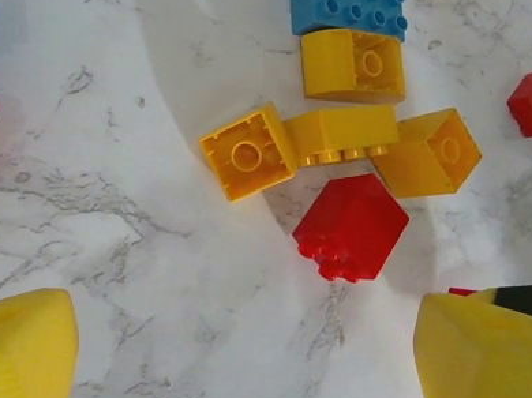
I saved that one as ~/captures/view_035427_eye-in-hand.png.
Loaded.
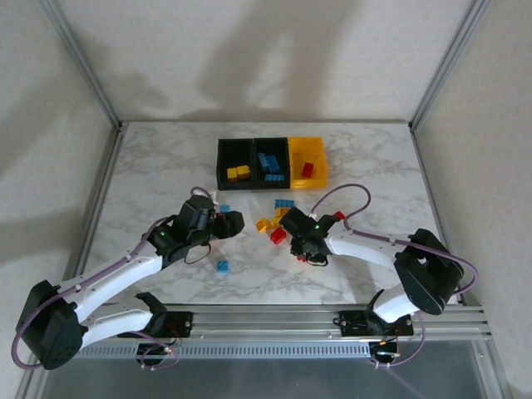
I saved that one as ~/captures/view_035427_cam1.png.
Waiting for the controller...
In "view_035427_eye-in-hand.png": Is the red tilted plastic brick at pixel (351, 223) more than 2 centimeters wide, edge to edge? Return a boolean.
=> True
